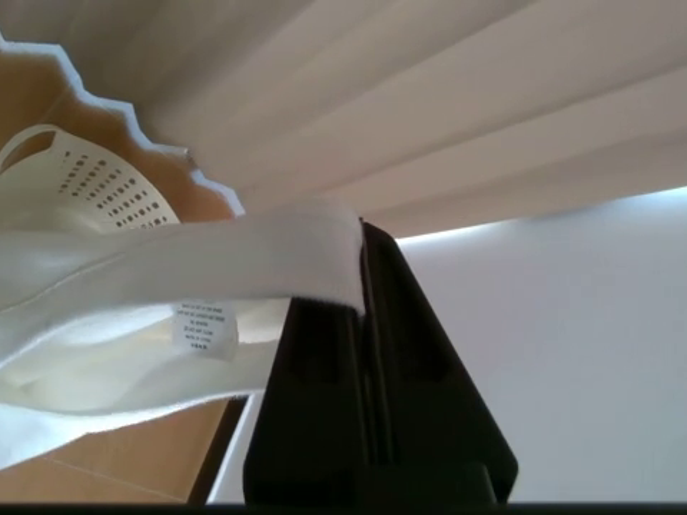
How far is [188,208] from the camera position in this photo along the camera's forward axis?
4.428ft

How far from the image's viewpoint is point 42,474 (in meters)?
1.02

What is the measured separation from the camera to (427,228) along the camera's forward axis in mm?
1256

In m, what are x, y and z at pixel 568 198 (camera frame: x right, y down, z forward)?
(0.462, -0.123, 0.986)

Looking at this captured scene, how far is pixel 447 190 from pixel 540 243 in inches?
9.19

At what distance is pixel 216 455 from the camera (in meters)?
1.29

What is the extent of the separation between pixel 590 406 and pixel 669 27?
57.1 centimetres

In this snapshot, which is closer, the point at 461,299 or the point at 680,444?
the point at 680,444

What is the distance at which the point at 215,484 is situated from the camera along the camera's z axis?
4.039 feet

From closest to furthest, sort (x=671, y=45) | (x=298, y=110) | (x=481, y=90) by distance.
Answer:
1. (x=671, y=45)
2. (x=481, y=90)
3. (x=298, y=110)

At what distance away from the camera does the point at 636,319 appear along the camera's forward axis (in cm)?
81.5

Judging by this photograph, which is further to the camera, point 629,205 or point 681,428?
point 629,205

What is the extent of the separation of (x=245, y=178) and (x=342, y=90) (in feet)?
1.71

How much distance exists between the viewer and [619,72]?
723 mm

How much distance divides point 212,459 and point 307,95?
3.297 ft

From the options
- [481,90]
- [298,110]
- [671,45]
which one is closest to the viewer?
[671,45]

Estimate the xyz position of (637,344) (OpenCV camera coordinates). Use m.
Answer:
(0.482, 0.142, 0.791)

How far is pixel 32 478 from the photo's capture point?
1.00 metres

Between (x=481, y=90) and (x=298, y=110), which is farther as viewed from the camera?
(x=298, y=110)

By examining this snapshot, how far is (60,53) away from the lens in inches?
44.33

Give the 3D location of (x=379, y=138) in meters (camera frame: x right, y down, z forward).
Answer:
(0.078, -0.262, 1.027)

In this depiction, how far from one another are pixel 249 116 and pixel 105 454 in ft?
2.98

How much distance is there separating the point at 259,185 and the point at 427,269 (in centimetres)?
54.9
